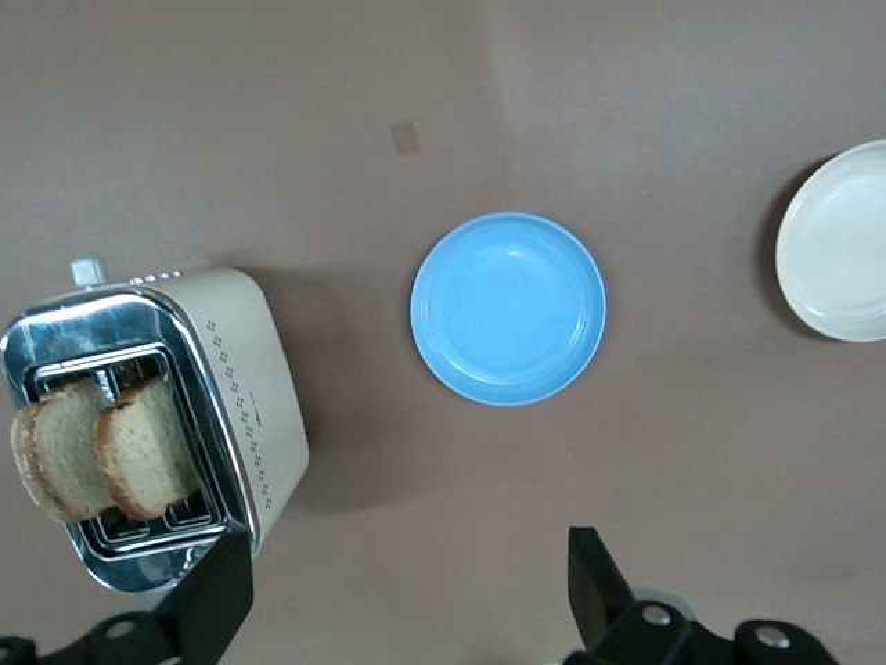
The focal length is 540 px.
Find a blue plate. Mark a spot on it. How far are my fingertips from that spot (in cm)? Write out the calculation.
Where the fingertips would meet: at (413, 541), depth ≈ 16.4 cm
Blue plate: at (508, 294), depth ≈ 55.8 cm
Forward = object depth - fingertip depth = 55.8 - 16.4 = 39.4 cm
Right of the fingertips ≈ 7.4 cm
Down from the fingertips ≈ -10.8 cm
Distance = √(forward² + right² + down²) = √(39.4² + 7.4² + (-10.8)²) = 41.5 cm
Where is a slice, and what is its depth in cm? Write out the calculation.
Location: (146, 464)
Edge pixels: (122, 394), (162, 513)
Span in the image = √((162 - 122)² + (513 - 394)²) = 126 px
True span ≈ 9.4 cm
Depth = focal length × true span / span in the image = 540 × 9.4 / 126 = 40.3 cm
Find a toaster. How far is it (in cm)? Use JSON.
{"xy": [198, 329], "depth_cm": 40.5}
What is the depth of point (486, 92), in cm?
52.4
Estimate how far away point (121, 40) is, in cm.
51.5
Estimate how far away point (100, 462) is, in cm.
37.0
